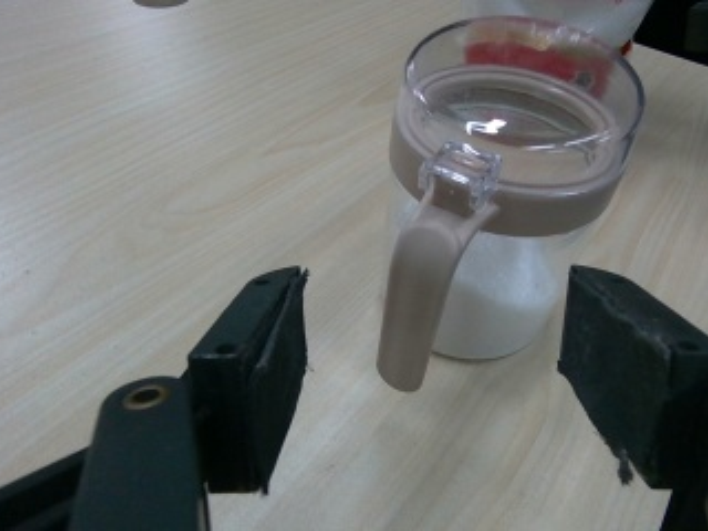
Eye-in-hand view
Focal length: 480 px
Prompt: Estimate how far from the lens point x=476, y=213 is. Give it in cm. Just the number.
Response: 13

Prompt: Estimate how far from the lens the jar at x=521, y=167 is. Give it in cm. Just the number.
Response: 14

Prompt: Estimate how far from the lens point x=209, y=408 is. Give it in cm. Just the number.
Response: 7

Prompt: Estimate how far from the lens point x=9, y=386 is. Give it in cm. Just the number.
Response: 20

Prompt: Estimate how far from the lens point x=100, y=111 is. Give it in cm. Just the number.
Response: 32

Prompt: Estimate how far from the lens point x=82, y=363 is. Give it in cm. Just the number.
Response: 20

